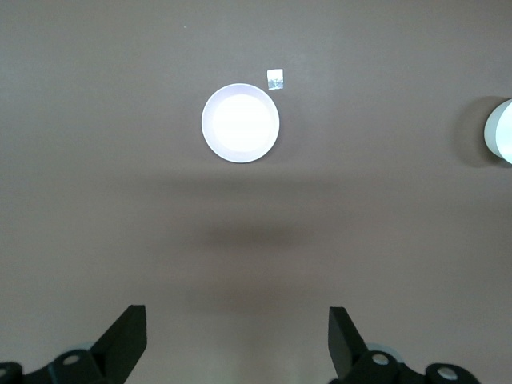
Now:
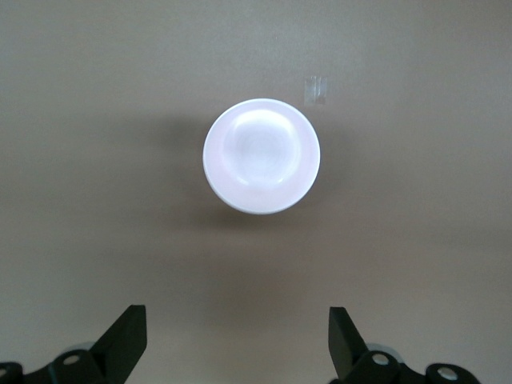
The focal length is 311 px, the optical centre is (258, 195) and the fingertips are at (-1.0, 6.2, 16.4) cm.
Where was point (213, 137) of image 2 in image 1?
[207, 112]
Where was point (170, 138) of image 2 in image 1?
[178, 116]
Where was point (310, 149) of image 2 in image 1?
[273, 115]
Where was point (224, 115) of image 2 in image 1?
[213, 97]
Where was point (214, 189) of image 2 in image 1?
[210, 146]
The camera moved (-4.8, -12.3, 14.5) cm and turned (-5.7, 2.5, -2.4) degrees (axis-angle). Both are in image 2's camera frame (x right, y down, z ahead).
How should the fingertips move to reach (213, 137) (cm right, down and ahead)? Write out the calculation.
In image 1: (207, 112)
Lens distortion: small
Without the rotation = (207, 112) rotated by (5.7, -2.5, 2.4) degrees = (195, 75)
Parallax in y = 75 − 137 = -62 px
Pixels from centre = 75 − 195 = -120 px
Depth = (focal length × move down − pixels from centre × move ahead) / parallax = (311 × (-12.3) − (-120) × 14.5) / (-62) = (-3825.3 − (-1740)) / (-62) = -2085.3 / (-62) = 33.6 cm
Right of the camera = (x − centre x) × depth / focal length = (213 − 258) × 33.6 / 311 = -4.9 cm
Down from the camera = (y − centre y) × depth / focal length = (137 − 195) × 33.6 / 311 = -6.3 cm
Offset = (right, down, depth) − fingertips = (-4.9, -6.3, 33.6) − (-1.0, 6.2, 16.4) = (-3.9, -12.5, 17.2) cm
If I closed now, would that point be between the fingertips? no
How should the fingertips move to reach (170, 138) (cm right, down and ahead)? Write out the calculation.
In image 1: (178, 116)
Lens distortion: small
Without the rotation = (178, 116) rotated by (5.7, -2.5, 2.4) degrees = (165, 77)
Parallax in y = 77 − 138 = -61 px
Pixels from centre = 77 − 195 = -118 px
Depth = (focal length × move down − pixels from centre × move ahead) / parallax = (311 × (-12.3) − (-118) × 14.5) / (-61) = (-3825.3 − (-1711)) / (-61) = -2114.3 / (-61) = 34.7 cm
Right of the camera = (x − centre x) × depth / focal length = (170 − 258) × 34.7 / 311 = -9.8 cm
Down from the camera = (y − centre y) × depth / focal length = (138 − 195) × 34.7 / 311 = -6.4 cm
Offset = (right, down, depth) − fingertips = (-9.8, -6.4, 34.7) − (-1.0, 6.2, 16.4) = (-8.8, -12.6, 18.3) cm
If I closed now, would that point be between the fingertips? no
